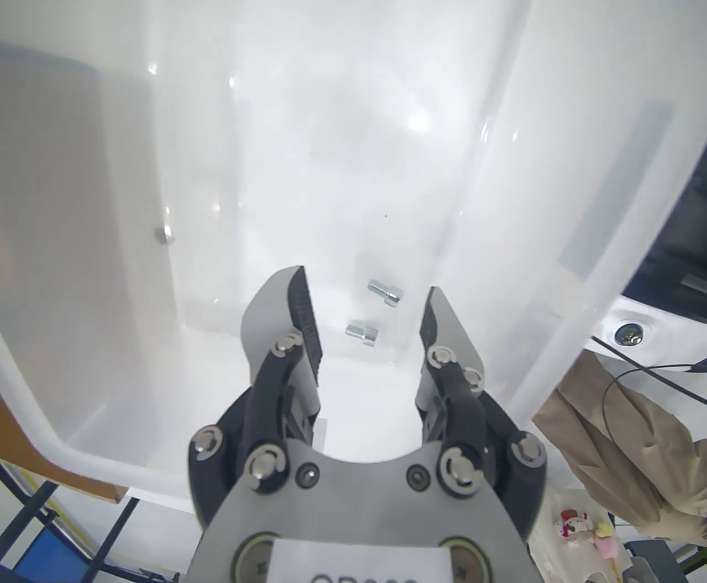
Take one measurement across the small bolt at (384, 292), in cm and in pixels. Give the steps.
Actual span ≈ 2.6 cm
Opposite edges: (368, 284), (400, 300)
Span in the image = √((400 − 368)² + (300 − 284)²) = 36 px
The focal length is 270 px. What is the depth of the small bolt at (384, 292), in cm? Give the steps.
Depth = focal length × actual span / span in the image = 270 × 2.6 / 36 = 19.5 cm
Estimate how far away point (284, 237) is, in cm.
17.8
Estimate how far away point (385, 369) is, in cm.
22.1
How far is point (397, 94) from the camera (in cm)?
13.3
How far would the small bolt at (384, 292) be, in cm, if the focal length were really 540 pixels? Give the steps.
Depth = focal length × actual span / span in the image = 540 × 2.6 / 36 = 39.0 cm
